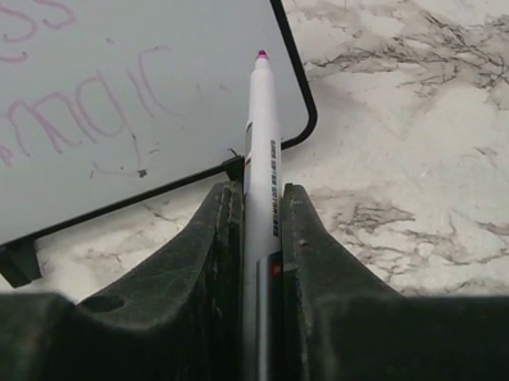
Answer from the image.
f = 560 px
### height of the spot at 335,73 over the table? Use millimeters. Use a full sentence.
Relative to the table, the height of the spot at 335,73 is 0 mm.

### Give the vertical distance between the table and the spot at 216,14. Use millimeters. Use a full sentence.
The spot at 216,14 is 109 mm above the table.

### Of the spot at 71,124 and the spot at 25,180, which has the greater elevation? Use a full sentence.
Of the spot at 71,124 and the spot at 25,180, the spot at 71,124 is higher.

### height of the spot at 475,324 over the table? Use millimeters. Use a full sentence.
Relative to the table, the height of the spot at 475,324 is 327 mm.

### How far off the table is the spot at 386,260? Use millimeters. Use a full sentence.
The spot at 386,260 is 0 mm above the table.

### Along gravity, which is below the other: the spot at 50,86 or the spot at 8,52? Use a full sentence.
The one that's lower is the spot at 50,86.

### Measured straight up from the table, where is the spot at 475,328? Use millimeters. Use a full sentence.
Relative to the table, the height of the spot at 475,328 is 327 mm.

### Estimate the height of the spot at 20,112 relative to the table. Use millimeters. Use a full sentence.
Relative to the table, the height of the spot at 20,112 is 91 mm.

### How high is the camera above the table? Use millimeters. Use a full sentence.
The lens's height over the table is 365 mm.

